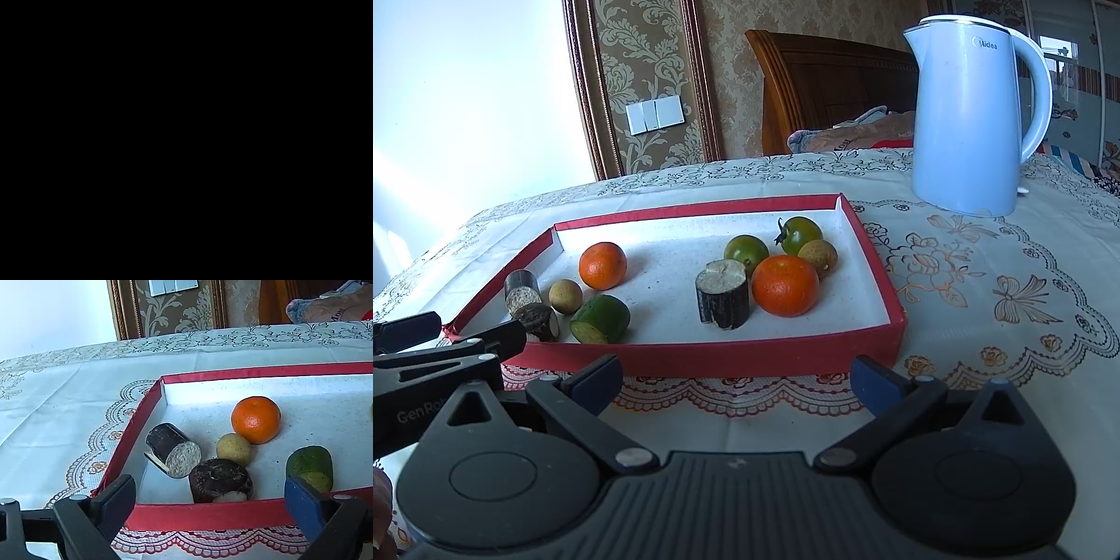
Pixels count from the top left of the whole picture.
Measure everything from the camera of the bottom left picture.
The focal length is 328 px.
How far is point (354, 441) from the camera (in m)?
0.26
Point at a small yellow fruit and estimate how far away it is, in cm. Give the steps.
Position in the image: (234, 448)
Edges: (217, 442), (252, 453)
Apparent span = √((252 − 217)² + (453 − 442)²) = 37 px
Physical span ≈ 2.8 cm
Distance = focal length × physical span ÷ apparent span = 328 × 2.8 ÷ 37 = 24.8 cm
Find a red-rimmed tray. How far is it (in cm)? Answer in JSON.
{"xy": [214, 515], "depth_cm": 18.4}
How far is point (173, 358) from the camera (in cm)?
51.1
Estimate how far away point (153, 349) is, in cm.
57.4
